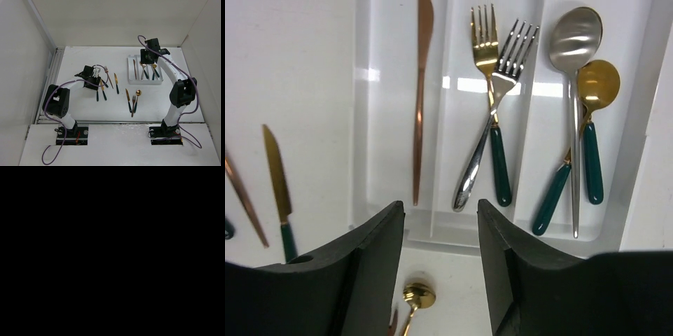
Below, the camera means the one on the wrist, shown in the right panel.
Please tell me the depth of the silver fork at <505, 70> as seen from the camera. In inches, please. about 10.4 inches
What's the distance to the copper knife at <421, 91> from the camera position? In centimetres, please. about 27.5 centimetres
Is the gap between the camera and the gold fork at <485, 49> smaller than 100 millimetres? nope
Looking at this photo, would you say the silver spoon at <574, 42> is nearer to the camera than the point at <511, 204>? yep
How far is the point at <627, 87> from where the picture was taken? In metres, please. about 0.262 metres
